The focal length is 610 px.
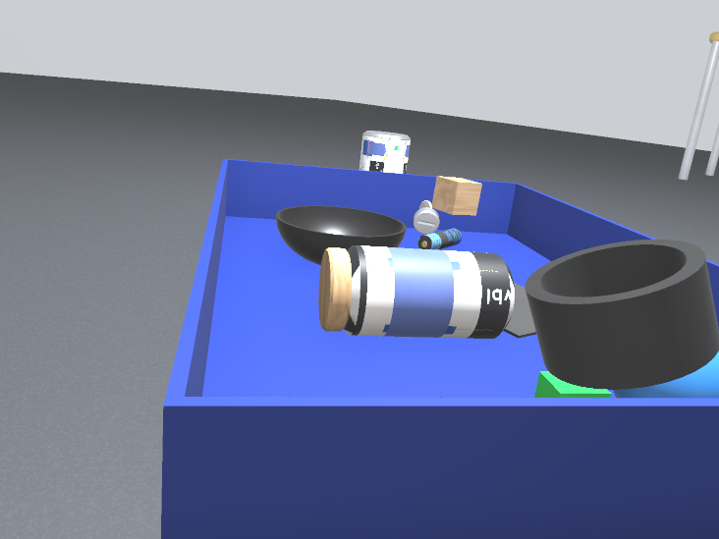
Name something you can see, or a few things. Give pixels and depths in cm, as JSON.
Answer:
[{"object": "bolt", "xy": [426, 219], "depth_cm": 70.8}, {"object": "block", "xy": [456, 195], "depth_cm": 71.1}, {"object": "battery", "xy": [440, 240], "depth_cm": 70.9}]

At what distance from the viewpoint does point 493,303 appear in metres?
0.435

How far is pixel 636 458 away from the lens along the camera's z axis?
24.1 centimetres

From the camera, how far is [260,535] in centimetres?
22.0

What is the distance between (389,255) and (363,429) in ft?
0.751

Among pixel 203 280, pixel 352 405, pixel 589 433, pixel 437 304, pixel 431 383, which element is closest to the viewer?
pixel 352 405

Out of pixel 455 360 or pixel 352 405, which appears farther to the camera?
pixel 455 360

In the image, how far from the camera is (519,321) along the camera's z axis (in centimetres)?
51.1

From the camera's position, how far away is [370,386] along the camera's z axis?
37.8 cm

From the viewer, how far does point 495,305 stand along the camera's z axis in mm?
436

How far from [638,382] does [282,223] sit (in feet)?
1.221

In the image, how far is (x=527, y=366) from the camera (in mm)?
431

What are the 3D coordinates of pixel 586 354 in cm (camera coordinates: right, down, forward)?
(11.6, 4.4, 30.9)

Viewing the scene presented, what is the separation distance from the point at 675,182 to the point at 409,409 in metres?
1.947

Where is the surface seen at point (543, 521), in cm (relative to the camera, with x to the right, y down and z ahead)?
(7.3, 10.0, 24.2)

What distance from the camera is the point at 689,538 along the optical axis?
0.259m

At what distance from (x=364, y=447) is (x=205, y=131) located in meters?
1.740
